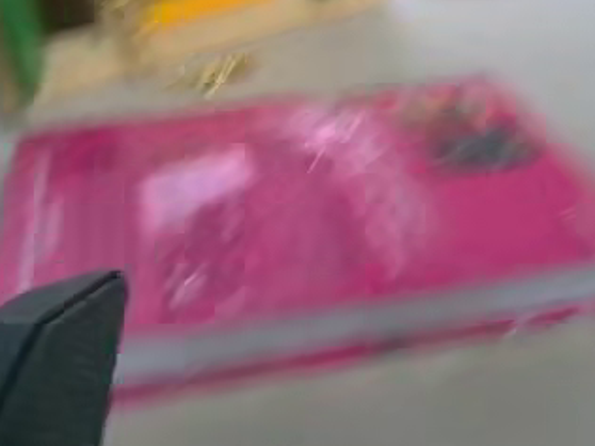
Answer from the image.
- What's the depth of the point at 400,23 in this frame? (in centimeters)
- Maybe 47.0 centimeters.
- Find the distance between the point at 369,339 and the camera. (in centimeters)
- Approximately 24.7 centimeters.
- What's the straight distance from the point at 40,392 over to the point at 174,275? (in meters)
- Just about 0.184 meters.
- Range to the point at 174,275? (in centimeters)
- I'd estimate 25.4 centimeters.
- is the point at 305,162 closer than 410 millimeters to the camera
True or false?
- true
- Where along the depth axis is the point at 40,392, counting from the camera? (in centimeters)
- The depth is 7.1 centimeters.
